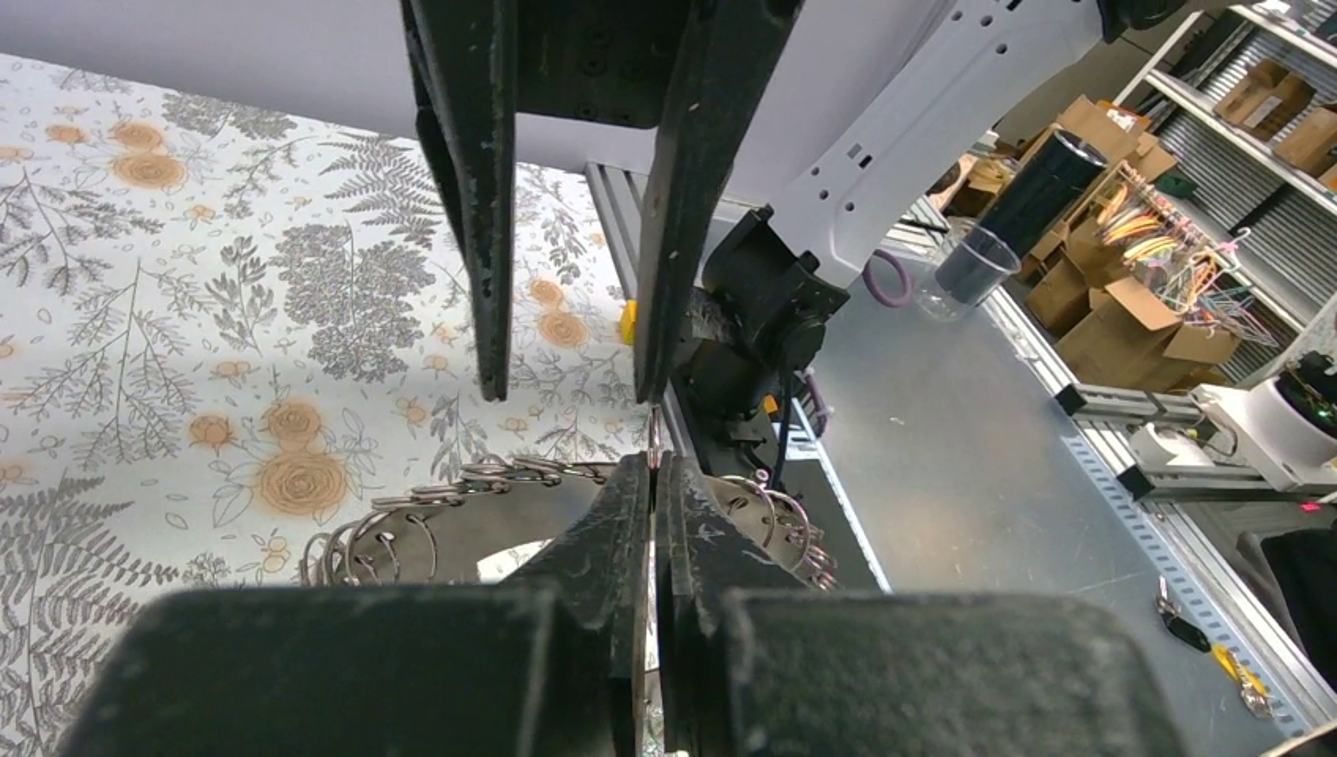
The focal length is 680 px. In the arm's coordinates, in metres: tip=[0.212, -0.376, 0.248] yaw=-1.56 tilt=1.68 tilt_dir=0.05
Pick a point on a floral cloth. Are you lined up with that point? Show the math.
Floral cloth: at (238, 387)
Where the gripper would land if lowered vertically: below the picture
Gap right in the picture ≈ -0.175 m
Gap up in the picture ≈ 0.183 m
Picture right, in the arm's axes = (cos(yaw), sin(yaw)) = (cos(-1.56), sin(-1.56)) = (0.011, -1.000)
Picture up, in the arm's axes = (-sin(yaw), cos(yaw)) = (1.000, 0.011)
Move = gap right × picture right + gap up × picture up = -0.175 × (0.011, -1.000) + 0.183 × (1.000, 0.011) = (0.181, 0.177) m
New position = tip + move = (0.212, -0.376) + (0.181, 0.177) = (0.393, -0.199) m
Distance to move = √(0.181² + 0.177²) = 0.253 m
Lined up (within 0.02 m)? 0.253 ≥ 0.02, so no
